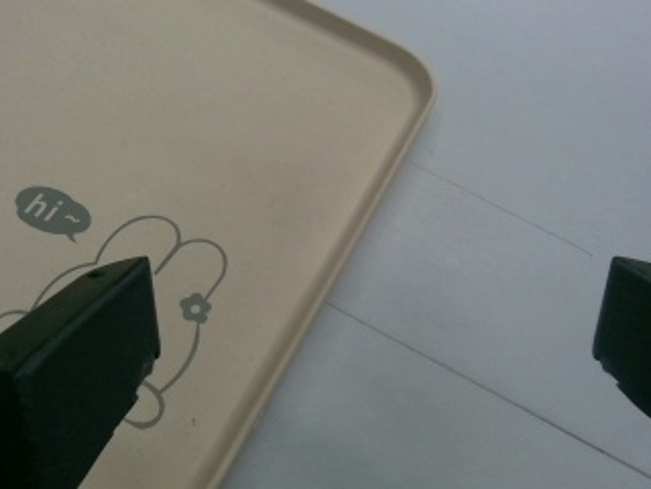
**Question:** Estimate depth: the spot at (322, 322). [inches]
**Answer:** 7.1 in

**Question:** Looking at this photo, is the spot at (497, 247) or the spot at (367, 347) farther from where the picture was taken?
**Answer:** the spot at (497, 247)

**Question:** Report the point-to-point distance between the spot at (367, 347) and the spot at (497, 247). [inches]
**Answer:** 3.2 in

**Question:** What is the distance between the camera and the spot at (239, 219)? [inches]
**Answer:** 7.7 in

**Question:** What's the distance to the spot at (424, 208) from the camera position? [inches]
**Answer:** 8.4 in

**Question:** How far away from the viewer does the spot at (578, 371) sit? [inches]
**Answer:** 7.4 in

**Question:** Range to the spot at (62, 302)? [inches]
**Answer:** 2.9 in

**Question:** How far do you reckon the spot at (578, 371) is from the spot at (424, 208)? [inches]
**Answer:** 3.8 in

